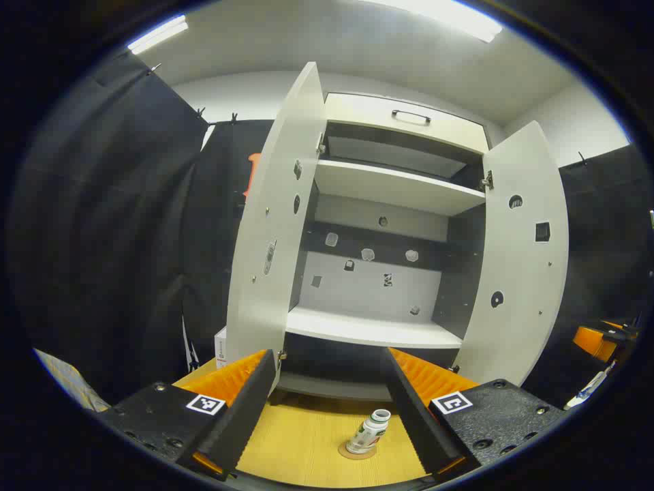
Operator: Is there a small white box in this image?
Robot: Yes
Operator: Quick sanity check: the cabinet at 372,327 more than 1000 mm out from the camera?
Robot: No
